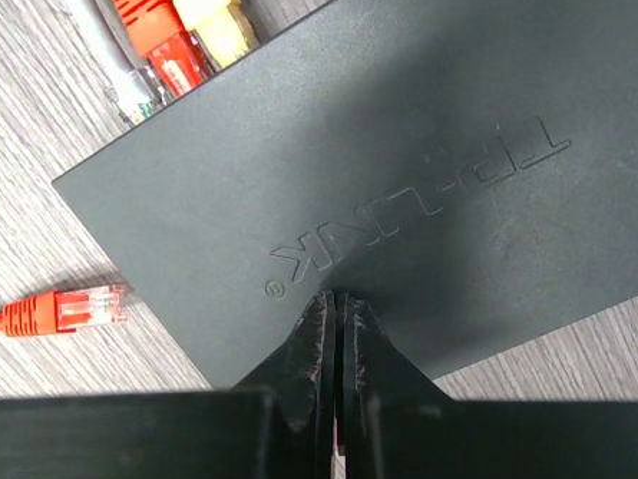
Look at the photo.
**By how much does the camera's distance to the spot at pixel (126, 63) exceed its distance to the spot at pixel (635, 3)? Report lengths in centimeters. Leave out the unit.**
3.2

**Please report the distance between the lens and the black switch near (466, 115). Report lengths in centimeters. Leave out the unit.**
12.9

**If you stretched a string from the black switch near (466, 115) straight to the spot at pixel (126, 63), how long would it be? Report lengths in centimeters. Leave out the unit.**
8.7

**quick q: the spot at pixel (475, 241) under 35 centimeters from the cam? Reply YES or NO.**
YES.

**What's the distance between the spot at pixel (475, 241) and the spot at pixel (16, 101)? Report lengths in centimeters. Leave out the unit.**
13.8

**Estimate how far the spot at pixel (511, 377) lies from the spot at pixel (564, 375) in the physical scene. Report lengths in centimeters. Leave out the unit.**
1.8

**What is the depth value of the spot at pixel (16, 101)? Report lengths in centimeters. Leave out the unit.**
17.0

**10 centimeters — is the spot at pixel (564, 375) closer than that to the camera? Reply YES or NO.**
NO.

